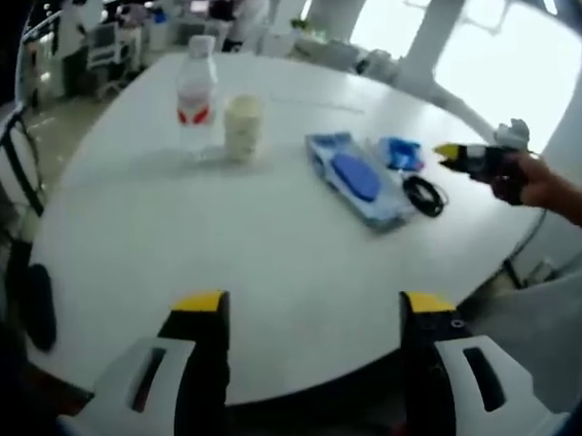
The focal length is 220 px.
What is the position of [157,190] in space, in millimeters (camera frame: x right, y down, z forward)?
(-172, -32, 243)

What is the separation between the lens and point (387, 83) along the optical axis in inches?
77.02

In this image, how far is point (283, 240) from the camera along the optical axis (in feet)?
0.800

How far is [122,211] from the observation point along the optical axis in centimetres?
21.0

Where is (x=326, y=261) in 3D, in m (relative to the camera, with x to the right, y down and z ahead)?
(0.039, 0.049, 0.238)

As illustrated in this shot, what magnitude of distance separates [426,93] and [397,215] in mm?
1681

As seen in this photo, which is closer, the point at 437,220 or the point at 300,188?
the point at 300,188

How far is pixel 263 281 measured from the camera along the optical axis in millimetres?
208

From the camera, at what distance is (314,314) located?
0.196 meters

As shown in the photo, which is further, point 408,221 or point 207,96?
point 408,221

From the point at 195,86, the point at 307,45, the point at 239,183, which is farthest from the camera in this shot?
the point at 307,45

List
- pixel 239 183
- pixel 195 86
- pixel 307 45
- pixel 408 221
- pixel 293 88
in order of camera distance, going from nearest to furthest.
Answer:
pixel 195 86
pixel 239 183
pixel 408 221
pixel 293 88
pixel 307 45

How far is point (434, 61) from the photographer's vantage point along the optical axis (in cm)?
177.0

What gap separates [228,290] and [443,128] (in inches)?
46.75

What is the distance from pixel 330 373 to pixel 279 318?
7.2 centimetres

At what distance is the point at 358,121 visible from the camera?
1.712 ft

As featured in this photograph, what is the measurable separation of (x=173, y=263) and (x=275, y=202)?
145 mm

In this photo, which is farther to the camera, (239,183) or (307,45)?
(307,45)

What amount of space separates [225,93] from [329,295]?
1.646 feet

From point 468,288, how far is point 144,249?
440mm

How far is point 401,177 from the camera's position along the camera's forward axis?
394 mm

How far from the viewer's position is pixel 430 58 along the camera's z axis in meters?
1.799

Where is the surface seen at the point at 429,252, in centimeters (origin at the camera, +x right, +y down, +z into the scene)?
(20.6, 5.5, 27.9)
